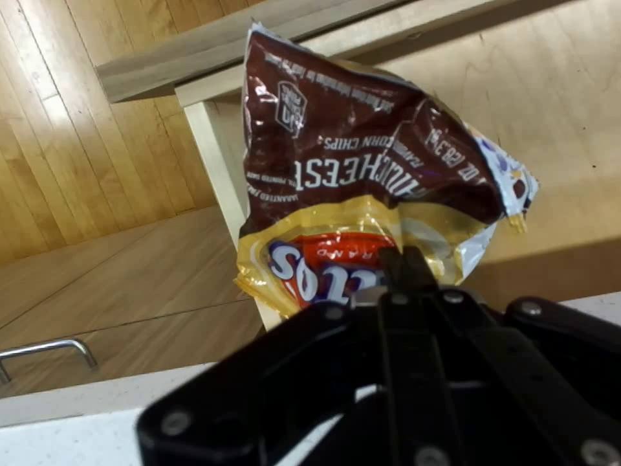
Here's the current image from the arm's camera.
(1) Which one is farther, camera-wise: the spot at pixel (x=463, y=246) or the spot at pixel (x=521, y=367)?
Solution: the spot at pixel (x=463, y=246)
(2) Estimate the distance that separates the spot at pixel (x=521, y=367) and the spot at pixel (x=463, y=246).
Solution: 7.2 cm
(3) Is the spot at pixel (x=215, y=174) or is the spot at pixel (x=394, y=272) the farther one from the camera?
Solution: the spot at pixel (x=215, y=174)
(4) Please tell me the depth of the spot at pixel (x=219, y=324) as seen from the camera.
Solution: 43.2 cm
